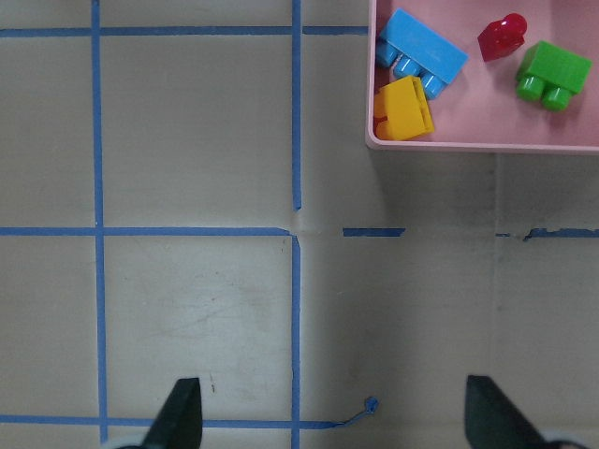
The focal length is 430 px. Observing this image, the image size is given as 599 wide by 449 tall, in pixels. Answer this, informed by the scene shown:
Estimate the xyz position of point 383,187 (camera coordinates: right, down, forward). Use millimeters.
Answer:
(97, -46, 517)

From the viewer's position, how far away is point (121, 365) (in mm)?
535

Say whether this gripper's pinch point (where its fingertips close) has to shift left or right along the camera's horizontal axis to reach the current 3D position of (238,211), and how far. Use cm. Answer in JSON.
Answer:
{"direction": "left", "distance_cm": 8.9}

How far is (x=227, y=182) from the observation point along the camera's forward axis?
1.710 feet

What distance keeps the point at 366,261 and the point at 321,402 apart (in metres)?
0.182

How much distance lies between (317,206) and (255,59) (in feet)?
0.620

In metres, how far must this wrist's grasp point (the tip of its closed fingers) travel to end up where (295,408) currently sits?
0.408

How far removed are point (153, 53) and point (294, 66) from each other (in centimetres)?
16.8

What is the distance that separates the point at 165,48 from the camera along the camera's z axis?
515mm

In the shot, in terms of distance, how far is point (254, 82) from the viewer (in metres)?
0.515

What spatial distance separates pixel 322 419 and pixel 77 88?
0.499m

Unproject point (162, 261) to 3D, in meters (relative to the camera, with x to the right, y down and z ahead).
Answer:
(-0.170, 0.043, 0.528)

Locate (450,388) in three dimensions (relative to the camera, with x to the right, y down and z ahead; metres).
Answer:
(0.180, 0.197, 0.526)

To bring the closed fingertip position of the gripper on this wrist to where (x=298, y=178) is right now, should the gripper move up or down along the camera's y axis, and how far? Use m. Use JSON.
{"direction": "up", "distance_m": 0.115}

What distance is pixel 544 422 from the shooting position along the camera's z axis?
525 millimetres

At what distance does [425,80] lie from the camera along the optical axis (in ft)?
1.571

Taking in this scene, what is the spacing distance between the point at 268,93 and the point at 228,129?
6.4 centimetres

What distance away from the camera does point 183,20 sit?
513 mm

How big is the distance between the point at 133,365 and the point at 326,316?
0.805ft

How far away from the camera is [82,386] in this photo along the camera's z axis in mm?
538

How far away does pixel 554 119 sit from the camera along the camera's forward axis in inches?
19.91

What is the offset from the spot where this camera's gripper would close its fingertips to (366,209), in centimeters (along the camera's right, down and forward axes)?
(6.5, -7.8, 35.8)
